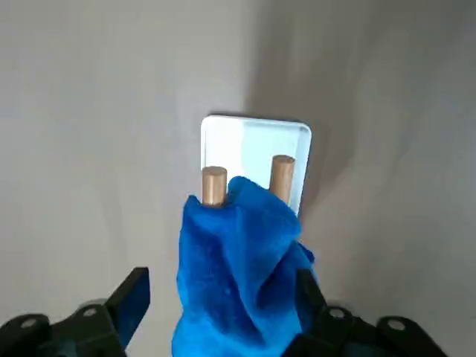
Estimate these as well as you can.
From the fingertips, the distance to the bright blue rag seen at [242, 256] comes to 0.6 inches.
